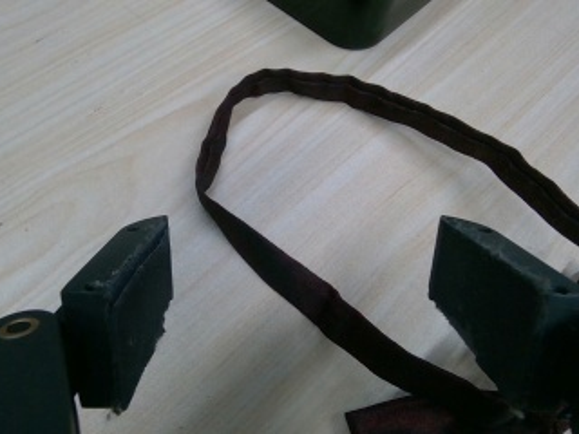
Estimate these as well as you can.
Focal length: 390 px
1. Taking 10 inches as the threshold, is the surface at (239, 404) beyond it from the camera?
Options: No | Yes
No
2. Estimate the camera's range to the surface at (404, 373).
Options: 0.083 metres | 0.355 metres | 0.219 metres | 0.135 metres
0.135 metres
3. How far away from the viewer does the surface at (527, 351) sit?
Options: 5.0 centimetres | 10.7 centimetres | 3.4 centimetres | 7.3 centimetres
7.3 centimetres
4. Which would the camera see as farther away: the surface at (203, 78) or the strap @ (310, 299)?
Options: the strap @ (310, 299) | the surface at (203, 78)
the surface at (203, 78)
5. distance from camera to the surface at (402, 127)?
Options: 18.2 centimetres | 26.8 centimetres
18.2 centimetres
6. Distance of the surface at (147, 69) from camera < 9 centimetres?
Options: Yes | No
No
